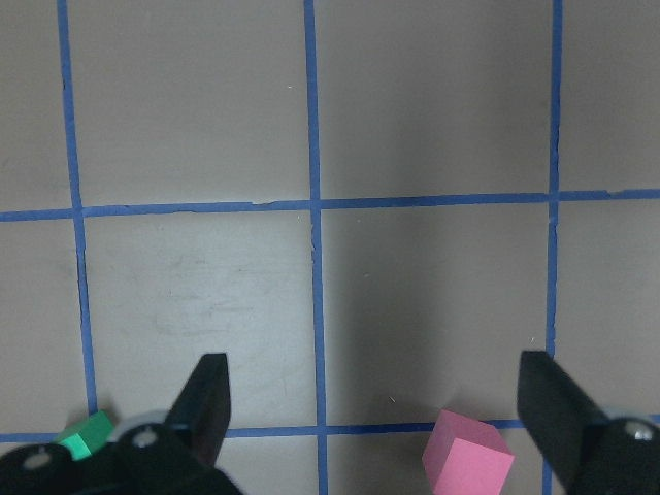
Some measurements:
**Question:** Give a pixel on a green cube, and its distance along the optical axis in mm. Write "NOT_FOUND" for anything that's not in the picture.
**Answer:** (86, 442), 452 millimetres

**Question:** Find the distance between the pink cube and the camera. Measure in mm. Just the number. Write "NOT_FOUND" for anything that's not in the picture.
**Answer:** 444

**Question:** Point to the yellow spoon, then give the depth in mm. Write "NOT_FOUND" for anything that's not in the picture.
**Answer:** NOT_FOUND

